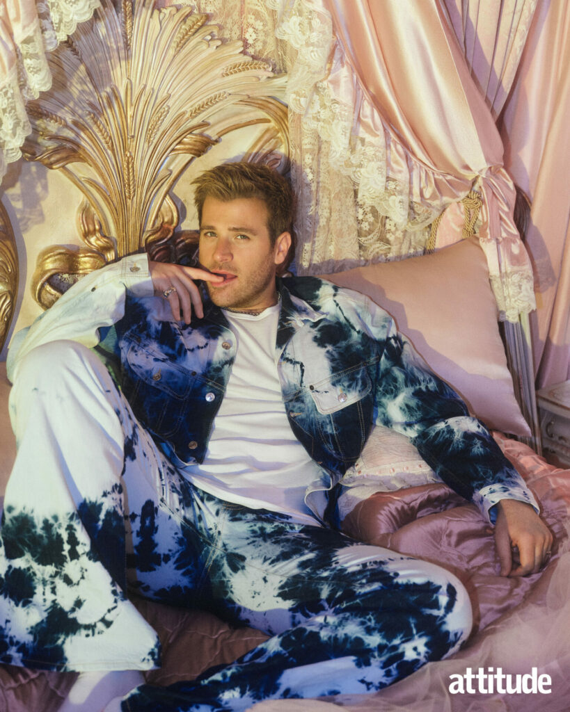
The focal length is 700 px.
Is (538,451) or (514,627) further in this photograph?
(538,451)

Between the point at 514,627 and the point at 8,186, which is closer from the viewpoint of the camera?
the point at 514,627

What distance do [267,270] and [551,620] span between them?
116 cm

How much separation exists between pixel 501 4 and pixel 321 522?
179cm

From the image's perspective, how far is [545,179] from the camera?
2.52 meters

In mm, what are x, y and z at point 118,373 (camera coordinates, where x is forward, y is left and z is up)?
(1740, 412, -44)

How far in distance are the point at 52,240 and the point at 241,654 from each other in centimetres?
131

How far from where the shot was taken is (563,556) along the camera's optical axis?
1566 millimetres

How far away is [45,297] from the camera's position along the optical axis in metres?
2.12

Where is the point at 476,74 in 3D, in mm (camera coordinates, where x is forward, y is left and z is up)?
(2375, -648, 952)

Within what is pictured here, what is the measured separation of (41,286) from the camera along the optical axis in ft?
6.89

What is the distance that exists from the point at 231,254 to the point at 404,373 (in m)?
0.59

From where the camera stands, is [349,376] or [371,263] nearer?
[349,376]

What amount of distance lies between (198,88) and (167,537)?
134 cm

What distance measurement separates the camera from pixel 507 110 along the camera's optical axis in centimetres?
253

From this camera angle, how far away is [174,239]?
2.26 metres

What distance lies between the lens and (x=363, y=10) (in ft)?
6.74

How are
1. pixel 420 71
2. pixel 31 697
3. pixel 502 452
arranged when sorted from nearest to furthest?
pixel 31 697 → pixel 502 452 → pixel 420 71

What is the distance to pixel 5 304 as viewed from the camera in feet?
6.77

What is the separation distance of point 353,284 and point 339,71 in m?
0.64

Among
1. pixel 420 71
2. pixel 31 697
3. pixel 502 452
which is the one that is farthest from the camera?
pixel 420 71

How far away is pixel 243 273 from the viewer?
78.0 inches

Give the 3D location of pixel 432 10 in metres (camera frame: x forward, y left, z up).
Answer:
(2.12, -0.45, 1.04)
